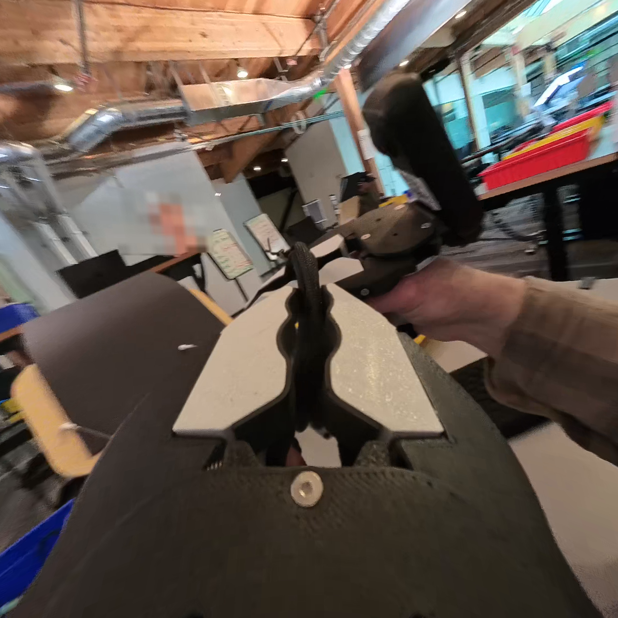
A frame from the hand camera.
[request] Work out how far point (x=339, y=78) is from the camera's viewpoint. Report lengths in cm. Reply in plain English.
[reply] The camera is separated from point (x=339, y=78) by 393 cm.
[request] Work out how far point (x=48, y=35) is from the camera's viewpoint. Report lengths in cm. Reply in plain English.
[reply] The camera is separated from point (x=48, y=35) by 210 cm.
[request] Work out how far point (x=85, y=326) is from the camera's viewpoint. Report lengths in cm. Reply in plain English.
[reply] The camera is separated from point (x=85, y=326) by 52 cm.
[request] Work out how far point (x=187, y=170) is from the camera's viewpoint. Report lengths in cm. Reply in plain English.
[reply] The camera is separated from point (x=187, y=170) by 447 cm.
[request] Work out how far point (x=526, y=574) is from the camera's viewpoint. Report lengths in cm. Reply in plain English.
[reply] The camera is separated from point (x=526, y=574) by 4 cm.
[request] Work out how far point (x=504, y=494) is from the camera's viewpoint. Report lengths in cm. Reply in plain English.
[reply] The camera is separated from point (x=504, y=494) by 5 cm.
